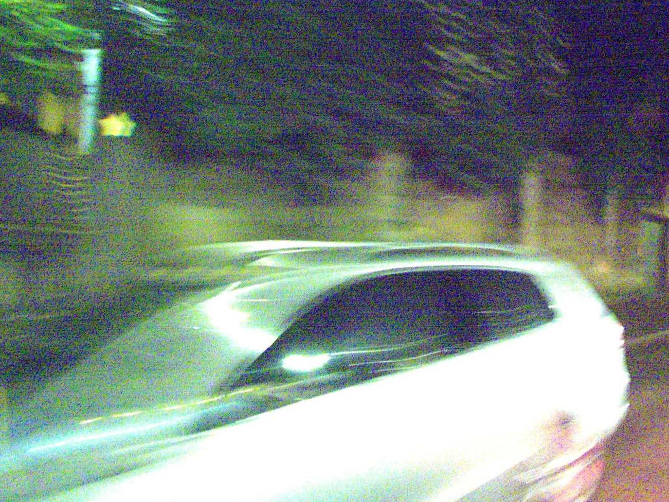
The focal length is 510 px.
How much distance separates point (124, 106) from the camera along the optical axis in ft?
17.9

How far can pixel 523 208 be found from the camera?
360 inches

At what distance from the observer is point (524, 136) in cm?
795

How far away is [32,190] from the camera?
26.6ft

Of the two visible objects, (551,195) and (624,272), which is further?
(624,272)

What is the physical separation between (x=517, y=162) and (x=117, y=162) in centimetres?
586

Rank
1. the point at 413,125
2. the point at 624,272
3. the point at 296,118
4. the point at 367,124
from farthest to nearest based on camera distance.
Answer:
1. the point at 624,272
2. the point at 413,125
3. the point at 367,124
4. the point at 296,118

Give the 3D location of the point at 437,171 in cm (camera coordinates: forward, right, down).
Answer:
(801, 165, -122)

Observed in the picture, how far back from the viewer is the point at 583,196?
10655 millimetres

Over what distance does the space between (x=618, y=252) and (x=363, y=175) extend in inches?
306

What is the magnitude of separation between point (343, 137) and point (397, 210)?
149 cm

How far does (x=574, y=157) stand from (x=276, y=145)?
750 cm

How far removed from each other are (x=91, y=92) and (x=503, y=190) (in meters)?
6.75

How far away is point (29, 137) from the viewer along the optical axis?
26.2 ft

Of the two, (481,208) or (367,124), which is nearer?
(367,124)

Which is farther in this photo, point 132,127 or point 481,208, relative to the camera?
point 481,208

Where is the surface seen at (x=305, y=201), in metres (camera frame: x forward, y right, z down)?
(6.58, -0.36, -0.61)

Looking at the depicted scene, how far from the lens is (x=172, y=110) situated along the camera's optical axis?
18.1 feet

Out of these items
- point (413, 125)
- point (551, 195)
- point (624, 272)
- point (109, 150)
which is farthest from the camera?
point (624, 272)

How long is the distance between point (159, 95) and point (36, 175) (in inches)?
159

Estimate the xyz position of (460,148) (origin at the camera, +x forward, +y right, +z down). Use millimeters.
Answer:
(7520, 1900, -1491)

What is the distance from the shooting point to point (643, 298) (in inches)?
450

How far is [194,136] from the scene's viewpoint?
5509 mm
